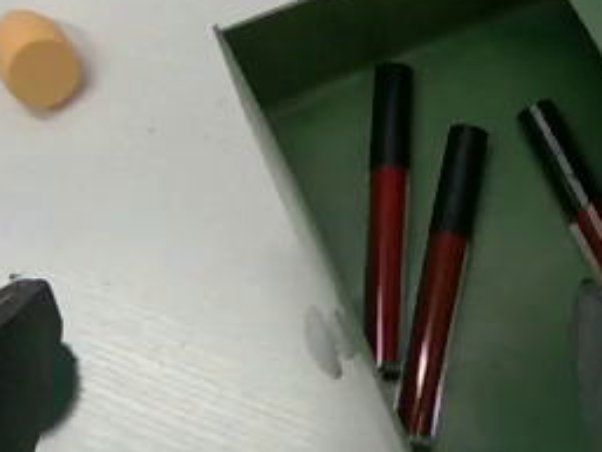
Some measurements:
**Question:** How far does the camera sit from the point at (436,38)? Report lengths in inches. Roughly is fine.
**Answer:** 13 in.

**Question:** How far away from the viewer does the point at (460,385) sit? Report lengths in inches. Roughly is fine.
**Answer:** Approximately 11 in.

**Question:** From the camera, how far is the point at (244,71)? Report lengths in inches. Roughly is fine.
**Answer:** Around 11 in.

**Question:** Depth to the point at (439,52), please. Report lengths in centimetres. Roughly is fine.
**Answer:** It's about 32 cm away.

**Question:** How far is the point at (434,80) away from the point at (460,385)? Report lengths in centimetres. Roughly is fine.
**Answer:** Estimated: 10 cm.

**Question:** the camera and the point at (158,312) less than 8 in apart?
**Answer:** no

